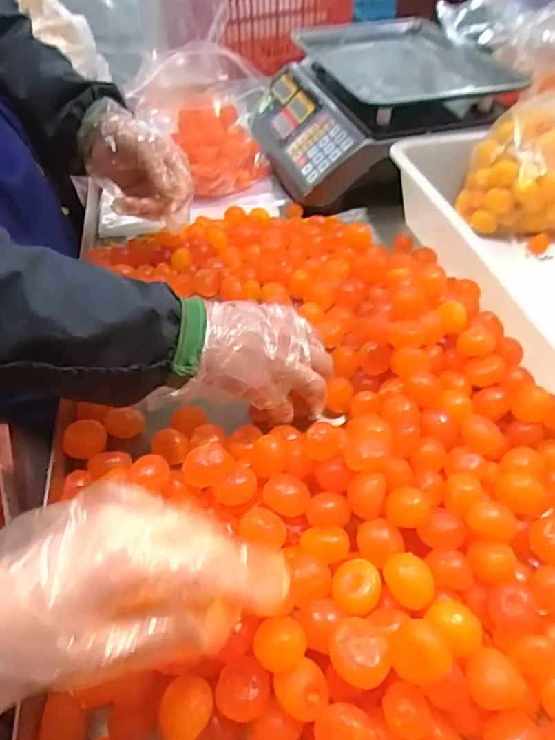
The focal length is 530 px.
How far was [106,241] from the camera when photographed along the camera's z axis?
687 millimetres

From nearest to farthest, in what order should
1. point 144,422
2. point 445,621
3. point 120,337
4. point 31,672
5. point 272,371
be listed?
point 31,672 < point 445,621 < point 120,337 < point 272,371 < point 144,422

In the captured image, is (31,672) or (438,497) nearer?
(31,672)

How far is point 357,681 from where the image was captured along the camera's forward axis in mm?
284

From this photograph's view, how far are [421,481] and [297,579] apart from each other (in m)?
0.116

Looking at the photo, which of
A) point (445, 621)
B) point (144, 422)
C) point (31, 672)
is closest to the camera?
point (31, 672)

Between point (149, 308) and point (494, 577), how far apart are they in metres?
0.292

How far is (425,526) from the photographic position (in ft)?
1.195

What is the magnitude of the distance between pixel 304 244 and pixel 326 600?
17.49 inches

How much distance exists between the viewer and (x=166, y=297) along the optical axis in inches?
15.39

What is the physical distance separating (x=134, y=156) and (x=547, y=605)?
21.66 inches

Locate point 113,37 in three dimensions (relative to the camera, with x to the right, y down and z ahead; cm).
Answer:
(-29.1, -58.8, 94.2)

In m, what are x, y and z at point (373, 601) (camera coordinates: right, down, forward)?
(0.059, 0.142, 0.327)

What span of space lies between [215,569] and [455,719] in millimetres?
177

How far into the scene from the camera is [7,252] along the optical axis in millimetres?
340

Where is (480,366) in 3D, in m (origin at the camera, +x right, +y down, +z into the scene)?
(0.172, -0.003, 0.450)

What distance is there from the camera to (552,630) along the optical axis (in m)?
0.335

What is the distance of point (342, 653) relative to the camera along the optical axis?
29.1cm

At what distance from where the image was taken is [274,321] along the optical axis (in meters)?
0.436

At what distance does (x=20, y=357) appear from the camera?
13.26 inches

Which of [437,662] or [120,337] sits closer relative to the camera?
[437,662]

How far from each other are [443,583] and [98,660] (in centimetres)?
22.3

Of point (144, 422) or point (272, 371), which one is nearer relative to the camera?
point (272, 371)
